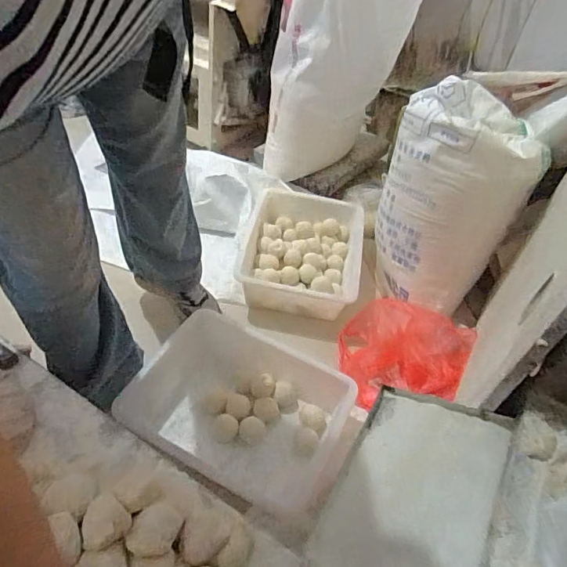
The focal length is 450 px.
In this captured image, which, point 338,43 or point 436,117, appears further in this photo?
point 338,43

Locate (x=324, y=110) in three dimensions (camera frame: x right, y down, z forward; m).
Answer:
(0.123, -0.517, 1.332)

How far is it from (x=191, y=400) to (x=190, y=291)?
260mm

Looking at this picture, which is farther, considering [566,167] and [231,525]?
[566,167]

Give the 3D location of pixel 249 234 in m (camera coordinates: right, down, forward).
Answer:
(-0.095, -0.137, 1.246)

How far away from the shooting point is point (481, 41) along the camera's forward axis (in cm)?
141.9

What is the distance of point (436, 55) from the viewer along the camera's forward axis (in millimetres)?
1536

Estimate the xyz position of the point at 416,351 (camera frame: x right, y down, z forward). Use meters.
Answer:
(0.313, 0.160, 1.052)

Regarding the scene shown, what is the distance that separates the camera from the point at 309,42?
3.920 feet

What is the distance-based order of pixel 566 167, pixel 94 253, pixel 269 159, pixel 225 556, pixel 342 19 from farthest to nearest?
pixel 269 159 → pixel 342 19 → pixel 566 167 → pixel 94 253 → pixel 225 556

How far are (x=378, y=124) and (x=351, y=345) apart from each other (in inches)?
40.57

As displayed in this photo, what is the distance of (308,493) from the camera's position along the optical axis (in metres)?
0.866

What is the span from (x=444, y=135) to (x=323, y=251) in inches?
19.57

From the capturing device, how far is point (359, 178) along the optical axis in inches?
65.27

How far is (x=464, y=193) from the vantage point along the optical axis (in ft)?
3.369

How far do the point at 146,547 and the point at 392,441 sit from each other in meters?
0.396

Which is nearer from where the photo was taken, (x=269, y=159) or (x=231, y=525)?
(x=231, y=525)

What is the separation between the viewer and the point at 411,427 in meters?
0.719

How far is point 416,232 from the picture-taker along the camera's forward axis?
3.642 ft

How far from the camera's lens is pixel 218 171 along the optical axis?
52.94 inches

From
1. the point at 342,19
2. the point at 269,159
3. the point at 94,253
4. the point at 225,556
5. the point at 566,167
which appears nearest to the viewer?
the point at 225,556

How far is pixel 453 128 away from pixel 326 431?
0.703m

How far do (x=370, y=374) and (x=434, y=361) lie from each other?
158mm
